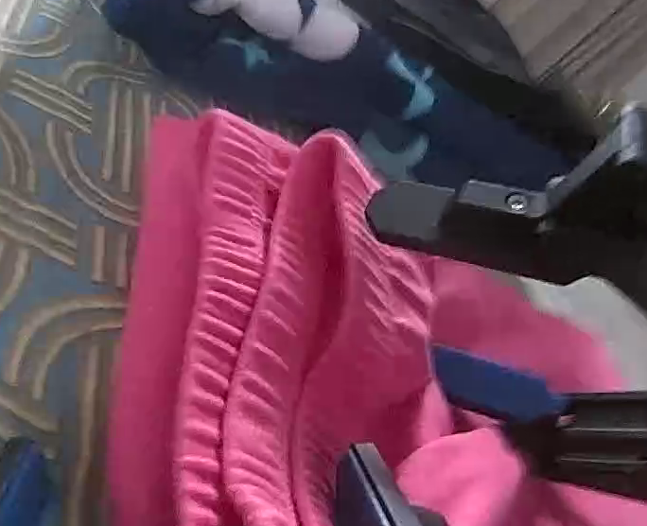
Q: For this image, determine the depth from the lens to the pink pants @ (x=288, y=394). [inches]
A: It's roughly 4.6 inches from the lens.
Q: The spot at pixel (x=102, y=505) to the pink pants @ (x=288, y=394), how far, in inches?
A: Around 1.8 inches, point to point.
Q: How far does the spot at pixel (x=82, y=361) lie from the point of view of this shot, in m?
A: 0.124 meters or so.
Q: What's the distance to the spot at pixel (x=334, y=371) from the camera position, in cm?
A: The depth is 12.6 centimeters.
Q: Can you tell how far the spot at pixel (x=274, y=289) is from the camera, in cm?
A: The camera is 12.4 centimeters from the spot at pixel (x=274, y=289).
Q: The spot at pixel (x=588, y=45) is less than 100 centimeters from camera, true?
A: No
